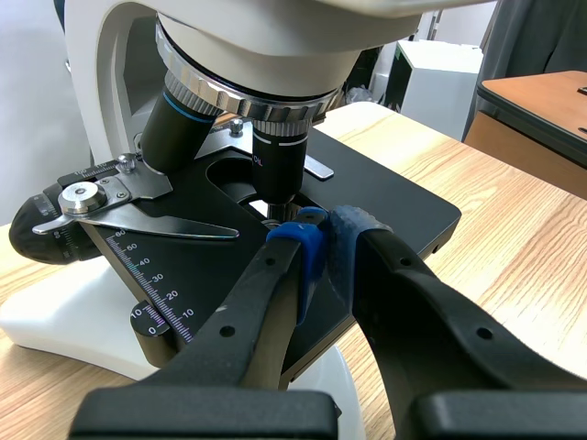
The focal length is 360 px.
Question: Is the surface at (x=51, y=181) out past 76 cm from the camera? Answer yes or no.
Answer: Yes

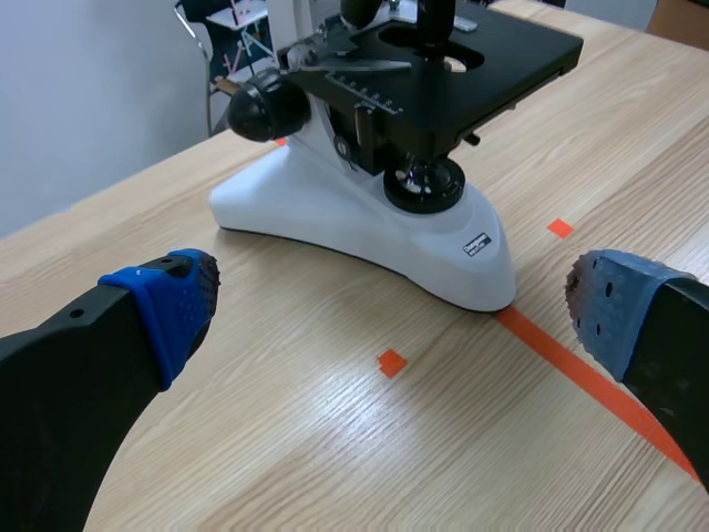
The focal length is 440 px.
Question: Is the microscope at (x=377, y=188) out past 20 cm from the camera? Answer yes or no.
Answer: Yes

